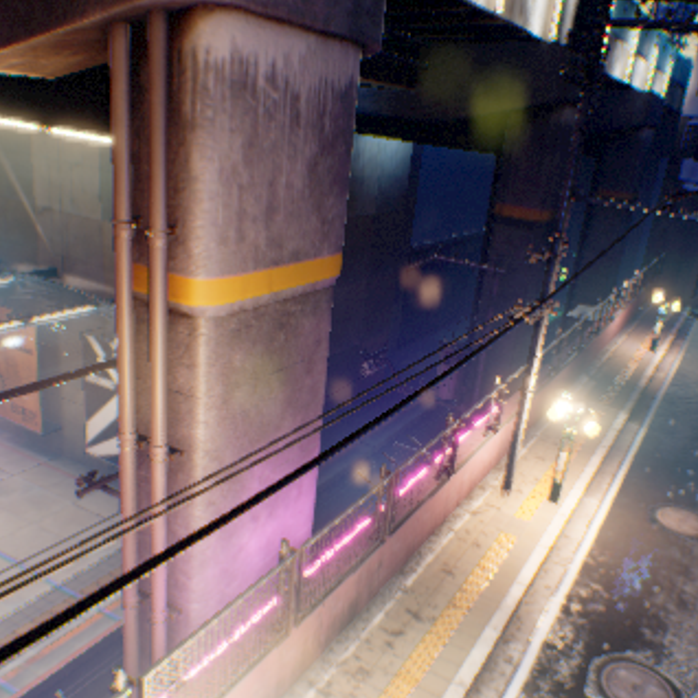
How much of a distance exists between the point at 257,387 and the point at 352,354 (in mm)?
23225

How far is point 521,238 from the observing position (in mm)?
20300

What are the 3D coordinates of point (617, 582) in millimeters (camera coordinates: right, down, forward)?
(4889, 4250, 12167)

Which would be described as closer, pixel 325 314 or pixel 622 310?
pixel 325 314

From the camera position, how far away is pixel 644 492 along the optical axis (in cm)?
1555

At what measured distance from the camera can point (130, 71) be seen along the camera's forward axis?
310 inches

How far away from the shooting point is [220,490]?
374 inches

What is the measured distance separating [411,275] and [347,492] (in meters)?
17.4

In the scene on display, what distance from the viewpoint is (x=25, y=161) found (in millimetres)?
23876

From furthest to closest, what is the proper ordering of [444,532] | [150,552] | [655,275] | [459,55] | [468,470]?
[655,275]
[459,55]
[468,470]
[444,532]
[150,552]

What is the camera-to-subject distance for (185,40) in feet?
24.8

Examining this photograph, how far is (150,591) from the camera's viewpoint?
1021cm

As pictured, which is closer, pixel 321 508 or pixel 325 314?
pixel 325 314

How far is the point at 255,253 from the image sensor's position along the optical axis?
348 inches

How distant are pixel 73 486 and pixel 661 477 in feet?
62.3

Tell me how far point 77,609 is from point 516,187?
19.5 meters

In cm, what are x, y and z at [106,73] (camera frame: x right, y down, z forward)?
(-305, -347, 942)

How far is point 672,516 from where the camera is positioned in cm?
1462

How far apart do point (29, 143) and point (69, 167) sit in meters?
1.83

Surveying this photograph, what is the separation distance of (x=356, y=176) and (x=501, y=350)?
37.8 ft

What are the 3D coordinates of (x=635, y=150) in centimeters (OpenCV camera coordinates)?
(1261, -859, 3062)

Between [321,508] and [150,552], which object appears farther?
[321,508]

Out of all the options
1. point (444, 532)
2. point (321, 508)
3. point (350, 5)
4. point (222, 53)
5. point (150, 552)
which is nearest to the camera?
point (222, 53)
